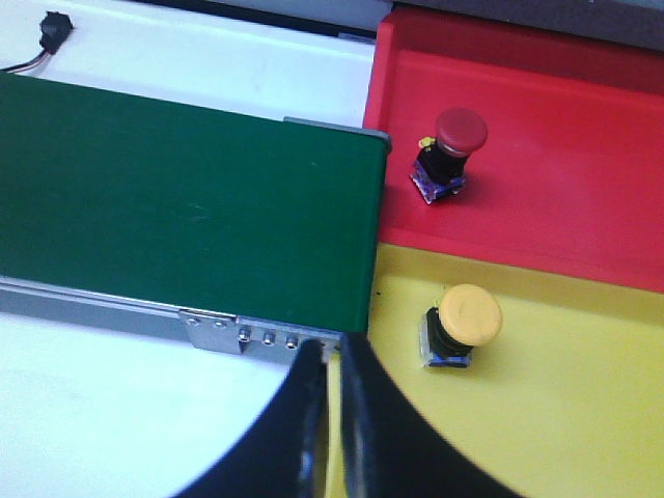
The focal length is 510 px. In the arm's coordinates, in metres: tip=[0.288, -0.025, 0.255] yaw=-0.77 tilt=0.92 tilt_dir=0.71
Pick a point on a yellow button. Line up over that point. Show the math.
Yellow button: at (469, 311)
Where the gripper would land: (301, 491)
Error right in the picture: about 0.096 m
Error up in the picture: about 0.089 m
Picture right, in the arm's axes = (cos(yaw), sin(yaw)) = (cos(-0.77), sin(-0.77)) = (0.718, -0.696)
Picture up, in the arm's axes = (-sin(yaw), cos(yaw)) = (0.696, 0.718)
Move = error right * picture right + error up * picture up = 0.096 * (0.718, -0.696) + 0.089 * (0.696, 0.718) = (0.131, -0.003) m
New position = tip + move = (0.288, -0.025) + (0.131, -0.003) = (0.419, -0.028) m
Length of the move = sqrt(0.131^2 + (-0.003)^2) = 0.131 m
Lined up already (within 0.02 m)? 0.131 >= 0.02, so no
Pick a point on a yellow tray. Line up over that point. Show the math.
Yellow tray: at (554, 409)
Where the gripper would land: (301, 491)
Error right in the picture: about 0.172 m
Error up in the picture: about 0.050 m
Picture right, in the arm's axes = (cos(yaw), sin(yaw)) = (cos(-0.77), sin(-0.77)) = (0.718, -0.696)
Picture up, in the arm's axes = (-sin(yaw), cos(yaw)) = (0.696, 0.718)
Move = error right * picture right + error up * picture up = 0.172 * (0.718, -0.696) + 0.050 * (0.696, 0.718) = (0.158, -0.084) m
New position = tip + move = (0.288, -0.025) + (0.158, -0.084) = (0.446, -0.109) m
Length of the move = sqrt(0.158^2 + (-0.084)^2) = 0.179 m
Lined up already (within 0.02 m)? 0.179 >= 0.02, so no
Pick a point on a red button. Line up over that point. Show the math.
Red button: at (462, 130)
Where the gripper would land: (301, 491)
Error right in the picture: about 0.107 m
Error up in the picture: about 0.223 m
Picture right, in the arm's axes = (cos(yaw), sin(yaw)) = (cos(-0.77), sin(-0.77)) = (0.718, -0.696)
Picture up, in the arm's axes = (-sin(yaw), cos(yaw)) = (0.696, 0.718)
Move = error right * picture right + error up * picture up = 0.107 * (0.718, -0.696) + 0.223 * (0.696, 0.718) = (0.232, 0.086) m
New position = tip + move = (0.288, -0.025) + (0.232, 0.086) = (0.520, 0.061) m
Length of the move = sqrt(0.232^2 + 0.086^2) = 0.247 m
Lined up already (within 0.02 m)? 0.247 >= 0.02, so no
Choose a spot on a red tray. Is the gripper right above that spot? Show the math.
Red tray: at (561, 196)
Where the gripper would land: (301, 491)
Error right in the picture: about 0.218 m
Error up in the picture: about 0.224 m
Picture right, in the arm's axes = (cos(yaw), sin(yaw)) = (cos(-0.77), sin(-0.77)) = (0.718, -0.696)
Picture up, in the arm's axes = (-sin(yaw), cos(yaw)) = (0.696, 0.718)
Move = error right * picture right + error up * picture up = 0.218 * (0.718, -0.696) + 0.224 * (0.696, 0.718) = (0.312, 0.009) m
New position = tip + move = (0.288, -0.025) + (0.312, 0.009) = (0.600, -0.016) m
Length of the move = sqrt(0.312^2 + 0.009^2) = 0.312 m
Lined up (within 0.02 m)? 0.312 >= 0.02, so no
